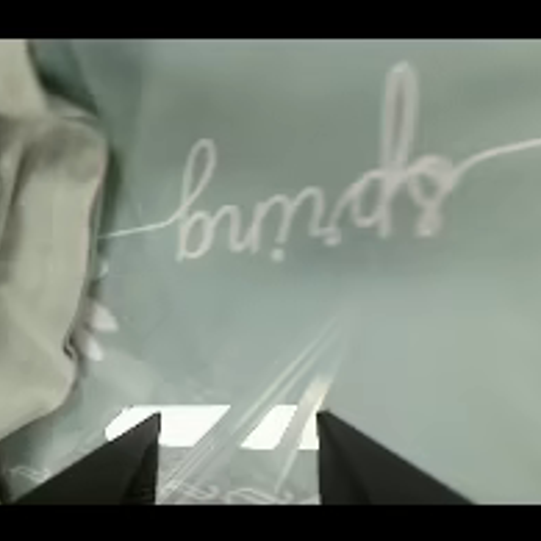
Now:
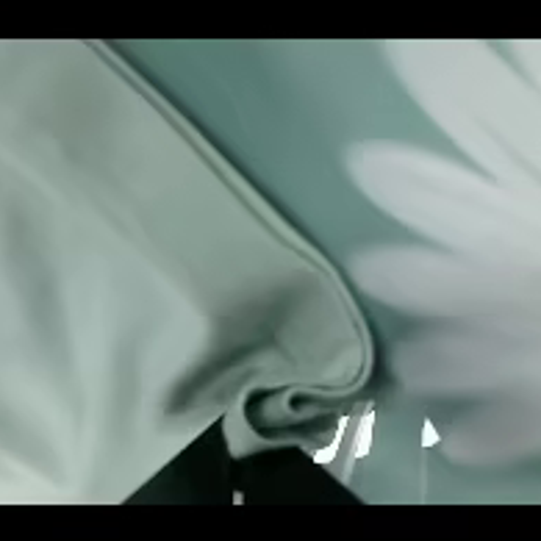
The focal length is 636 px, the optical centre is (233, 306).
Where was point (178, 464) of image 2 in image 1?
on the gripper
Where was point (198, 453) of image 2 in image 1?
on the gripper
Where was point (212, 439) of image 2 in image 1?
on the gripper
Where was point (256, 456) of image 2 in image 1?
on the gripper
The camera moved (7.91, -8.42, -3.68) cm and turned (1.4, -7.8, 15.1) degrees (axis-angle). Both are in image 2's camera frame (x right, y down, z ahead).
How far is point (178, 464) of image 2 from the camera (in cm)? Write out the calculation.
Same point in image 1: it moves with the camera, so can't triangulate
Depth by eye: about 15.0 cm
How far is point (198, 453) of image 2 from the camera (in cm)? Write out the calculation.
Same point in image 1: it moves with the camera, so can't triangulate
Depth by eye: about 15.8 cm
